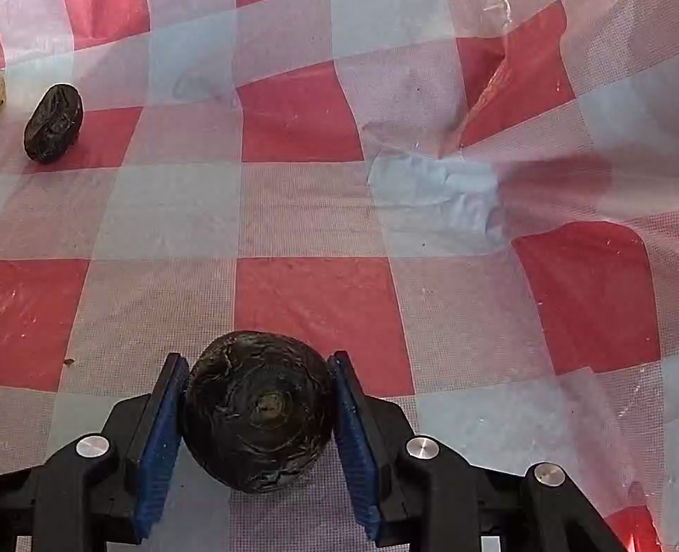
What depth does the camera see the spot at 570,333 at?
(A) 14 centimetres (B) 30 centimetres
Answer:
A
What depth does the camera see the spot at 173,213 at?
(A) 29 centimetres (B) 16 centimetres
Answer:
B
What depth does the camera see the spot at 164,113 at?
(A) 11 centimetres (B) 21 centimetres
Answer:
B
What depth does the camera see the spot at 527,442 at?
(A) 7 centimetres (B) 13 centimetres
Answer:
B
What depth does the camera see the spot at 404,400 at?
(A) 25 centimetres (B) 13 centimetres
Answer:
B
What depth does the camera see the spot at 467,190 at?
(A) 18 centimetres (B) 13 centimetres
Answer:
A
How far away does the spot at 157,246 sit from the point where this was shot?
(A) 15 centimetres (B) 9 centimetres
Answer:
A
